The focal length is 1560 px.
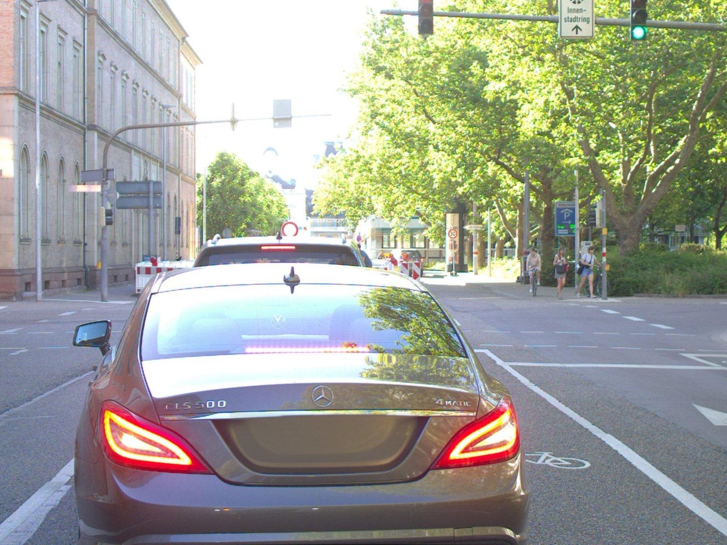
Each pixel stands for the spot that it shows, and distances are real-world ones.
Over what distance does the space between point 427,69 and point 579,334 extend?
1738 inches

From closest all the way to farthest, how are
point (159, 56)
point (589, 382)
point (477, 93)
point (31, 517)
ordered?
point (31, 517)
point (589, 382)
point (477, 93)
point (159, 56)

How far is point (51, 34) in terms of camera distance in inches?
1753

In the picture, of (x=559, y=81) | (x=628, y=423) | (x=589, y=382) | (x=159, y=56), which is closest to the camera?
(x=628, y=423)

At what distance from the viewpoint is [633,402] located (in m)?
15.9

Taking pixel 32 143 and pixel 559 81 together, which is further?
pixel 559 81

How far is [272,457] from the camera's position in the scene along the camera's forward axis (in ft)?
18.7

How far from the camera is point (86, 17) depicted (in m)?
53.9

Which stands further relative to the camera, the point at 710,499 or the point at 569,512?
the point at 710,499

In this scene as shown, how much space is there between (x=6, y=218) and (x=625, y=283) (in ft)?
66.6

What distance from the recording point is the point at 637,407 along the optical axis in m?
15.5

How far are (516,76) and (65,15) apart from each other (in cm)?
1620

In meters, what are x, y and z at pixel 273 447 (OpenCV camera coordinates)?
(-0.33, 0.64, 5.71)

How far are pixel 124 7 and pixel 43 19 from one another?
46.9 ft

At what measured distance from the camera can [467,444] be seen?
578 cm

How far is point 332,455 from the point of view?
571 cm

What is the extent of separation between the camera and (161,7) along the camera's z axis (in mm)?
72590

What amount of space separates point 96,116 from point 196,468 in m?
51.5

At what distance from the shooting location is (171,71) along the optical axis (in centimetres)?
7540

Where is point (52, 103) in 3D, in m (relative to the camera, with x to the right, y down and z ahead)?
(-8.91, -4.82, 44.57)

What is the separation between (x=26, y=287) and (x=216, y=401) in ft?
130

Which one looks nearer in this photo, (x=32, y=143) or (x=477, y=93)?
(x=32, y=143)

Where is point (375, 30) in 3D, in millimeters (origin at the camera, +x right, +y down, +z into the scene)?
(524, -11033, 71277)
